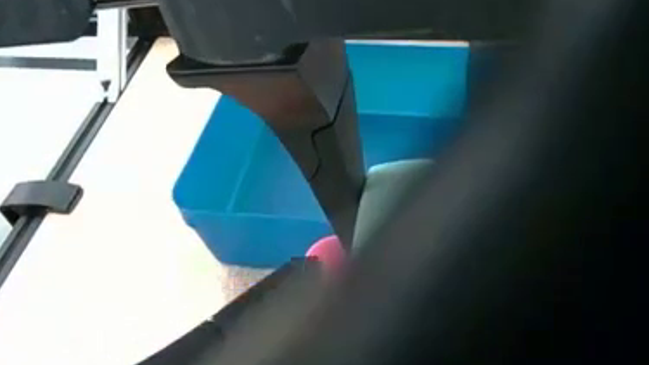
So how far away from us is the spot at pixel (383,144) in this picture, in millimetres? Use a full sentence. The camera is separated from the spot at pixel (383,144) by 458 millimetres.
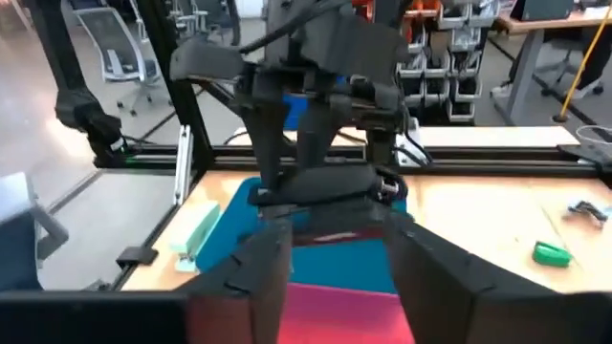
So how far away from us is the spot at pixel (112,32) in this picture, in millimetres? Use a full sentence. The camera is separated from the spot at pixel (112,32) by 2907 millimetres.
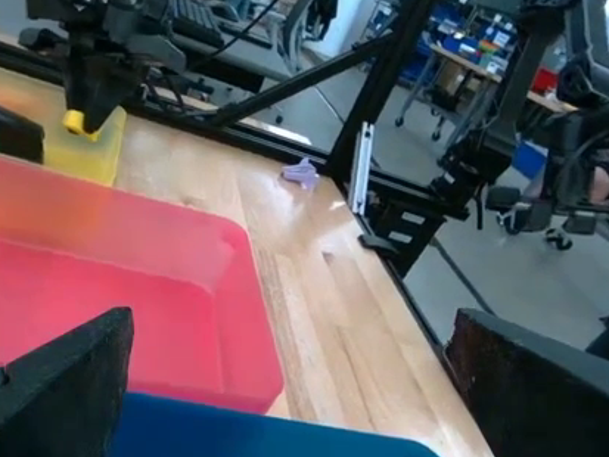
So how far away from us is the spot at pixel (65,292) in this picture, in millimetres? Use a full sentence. The camera is separated from the spot at pixel (65,292) by 337 millimetres.
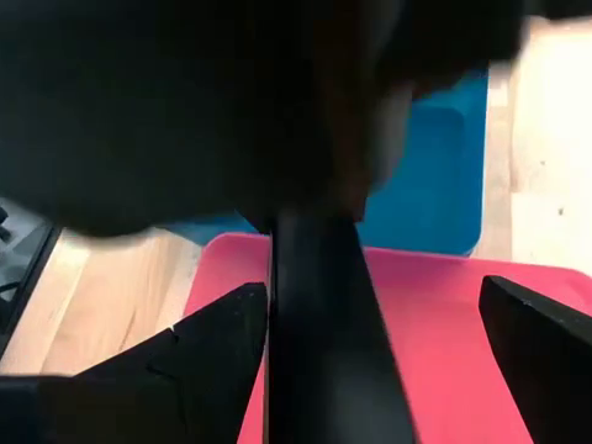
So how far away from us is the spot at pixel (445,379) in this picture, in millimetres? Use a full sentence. The camera is separated from the spot at pixel (445,379) by 262 millimetres.
